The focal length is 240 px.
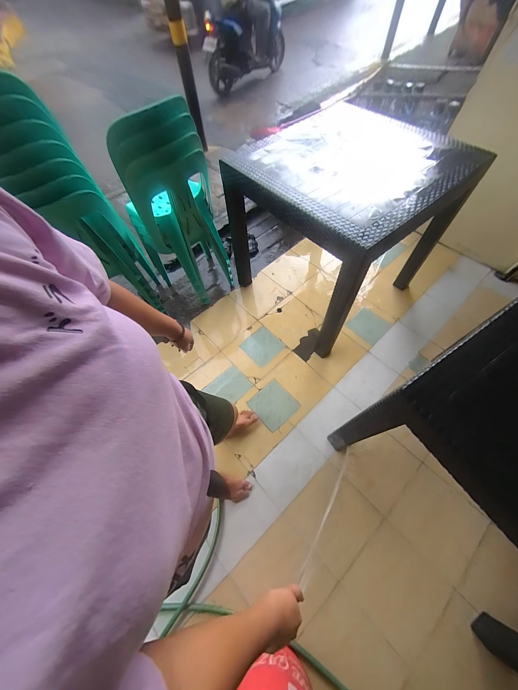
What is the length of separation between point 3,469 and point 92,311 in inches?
4.26

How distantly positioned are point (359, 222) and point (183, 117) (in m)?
0.906

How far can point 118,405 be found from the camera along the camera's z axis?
177 millimetres

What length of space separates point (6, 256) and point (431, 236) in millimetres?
1705

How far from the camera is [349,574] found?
3.221 feet

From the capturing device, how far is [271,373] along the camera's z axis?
4.604 ft

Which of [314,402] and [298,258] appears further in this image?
[298,258]

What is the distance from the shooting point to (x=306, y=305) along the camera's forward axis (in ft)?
5.392

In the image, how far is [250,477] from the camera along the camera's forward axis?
114.5cm

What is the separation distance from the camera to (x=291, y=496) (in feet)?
3.674

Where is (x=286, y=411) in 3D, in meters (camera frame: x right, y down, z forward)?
(0.145, 0.348, 1.284)

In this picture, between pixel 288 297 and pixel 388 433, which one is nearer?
pixel 388 433

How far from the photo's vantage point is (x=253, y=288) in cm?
172.6

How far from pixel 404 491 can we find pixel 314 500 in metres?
0.424

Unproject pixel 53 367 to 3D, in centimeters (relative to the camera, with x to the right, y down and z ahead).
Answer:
(-12.8, 1.4, 15.1)

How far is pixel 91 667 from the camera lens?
130mm

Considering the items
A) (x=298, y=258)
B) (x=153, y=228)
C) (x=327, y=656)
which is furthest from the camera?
(x=298, y=258)

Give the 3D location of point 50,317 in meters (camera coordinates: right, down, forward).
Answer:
(-0.137, -0.018, 0.160)

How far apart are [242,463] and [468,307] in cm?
169.3

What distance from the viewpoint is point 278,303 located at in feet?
5.507

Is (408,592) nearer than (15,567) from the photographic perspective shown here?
No

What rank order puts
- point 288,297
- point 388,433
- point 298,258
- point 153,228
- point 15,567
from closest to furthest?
point 15,567
point 388,433
point 153,228
point 288,297
point 298,258

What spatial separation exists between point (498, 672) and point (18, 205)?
1.775 metres
